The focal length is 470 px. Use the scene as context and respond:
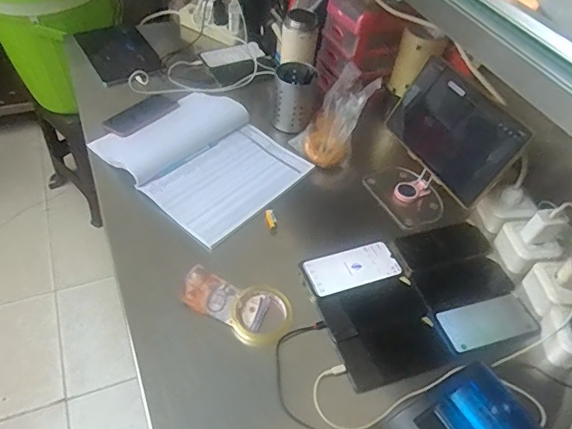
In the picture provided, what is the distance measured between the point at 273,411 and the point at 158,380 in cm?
17.1

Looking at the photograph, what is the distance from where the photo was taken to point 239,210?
87.8 centimetres

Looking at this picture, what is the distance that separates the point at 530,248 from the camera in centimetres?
82.6

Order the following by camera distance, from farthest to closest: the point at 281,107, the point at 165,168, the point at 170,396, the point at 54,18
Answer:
the point at 54,18
the point at 281,107
the point at 165,168
the point at 170,396

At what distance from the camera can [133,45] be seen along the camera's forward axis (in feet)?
4.921

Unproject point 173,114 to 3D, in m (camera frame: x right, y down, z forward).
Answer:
(-0.253, -0.224, 1.037)

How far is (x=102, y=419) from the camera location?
1.312m

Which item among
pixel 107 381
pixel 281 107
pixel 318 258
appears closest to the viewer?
pixel 318 258

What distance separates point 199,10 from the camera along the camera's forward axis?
1.261m

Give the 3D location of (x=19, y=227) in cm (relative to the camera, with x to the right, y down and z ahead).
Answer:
(-95.2, 4.7, 163.5)

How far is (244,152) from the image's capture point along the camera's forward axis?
3.226ft

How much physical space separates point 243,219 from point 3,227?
119.1cm

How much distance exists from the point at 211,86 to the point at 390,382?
78.2 cm

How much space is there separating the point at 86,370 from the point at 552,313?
1.242 metres

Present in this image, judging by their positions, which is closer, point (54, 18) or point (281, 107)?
point (281, 107)

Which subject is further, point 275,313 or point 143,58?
point 143,58

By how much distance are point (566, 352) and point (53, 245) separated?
1527mm

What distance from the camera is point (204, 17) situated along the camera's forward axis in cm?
124.8

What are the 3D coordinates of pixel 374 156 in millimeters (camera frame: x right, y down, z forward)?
(229, -151, 1227)

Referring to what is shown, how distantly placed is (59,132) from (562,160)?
1551mm

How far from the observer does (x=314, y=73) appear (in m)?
1.021

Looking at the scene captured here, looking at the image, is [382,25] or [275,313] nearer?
[275,313]

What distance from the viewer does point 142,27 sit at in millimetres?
1443
